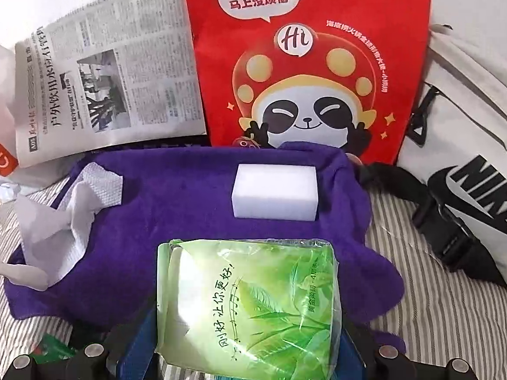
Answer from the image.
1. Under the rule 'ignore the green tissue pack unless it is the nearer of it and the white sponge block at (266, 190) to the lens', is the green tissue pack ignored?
No.
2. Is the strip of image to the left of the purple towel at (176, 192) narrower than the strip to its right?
Yes.
